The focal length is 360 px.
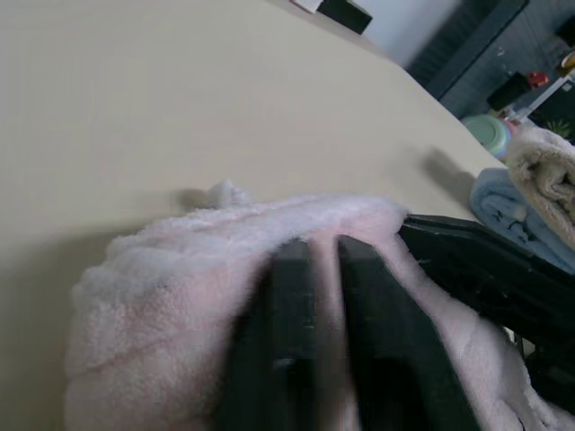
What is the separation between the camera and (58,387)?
0.067 metres

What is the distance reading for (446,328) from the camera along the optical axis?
131 mm

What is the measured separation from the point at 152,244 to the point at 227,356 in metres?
0.030

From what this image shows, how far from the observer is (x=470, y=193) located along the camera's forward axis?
355 mm

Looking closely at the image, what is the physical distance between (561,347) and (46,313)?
0.163m

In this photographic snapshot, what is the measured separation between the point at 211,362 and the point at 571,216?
1.045 feet

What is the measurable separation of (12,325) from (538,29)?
1.379 m

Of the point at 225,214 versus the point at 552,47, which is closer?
the point at 225,214

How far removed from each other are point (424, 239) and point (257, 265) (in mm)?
86

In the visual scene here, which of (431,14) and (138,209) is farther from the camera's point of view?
(431,14)

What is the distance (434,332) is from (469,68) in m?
1.125

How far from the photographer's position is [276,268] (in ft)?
0.253

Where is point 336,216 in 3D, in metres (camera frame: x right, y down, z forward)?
(0.016, 0.000, 0.117)

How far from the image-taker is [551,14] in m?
1.013

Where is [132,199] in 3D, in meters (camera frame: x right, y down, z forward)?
(-0.049, -0.005, 0.111)

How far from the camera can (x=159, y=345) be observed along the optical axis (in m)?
0.063

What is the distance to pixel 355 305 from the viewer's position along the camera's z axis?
0.070 meters

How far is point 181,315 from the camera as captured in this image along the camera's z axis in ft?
0.215

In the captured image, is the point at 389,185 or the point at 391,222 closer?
the point at 391,222

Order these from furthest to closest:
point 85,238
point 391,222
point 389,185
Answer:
point 389,185 → point 391,222 → point 85,238

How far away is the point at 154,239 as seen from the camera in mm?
80

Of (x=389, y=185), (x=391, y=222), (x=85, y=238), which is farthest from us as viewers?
(x=389, y=185)

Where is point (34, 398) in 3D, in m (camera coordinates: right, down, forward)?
(-0.046, 0.033, 0.064)
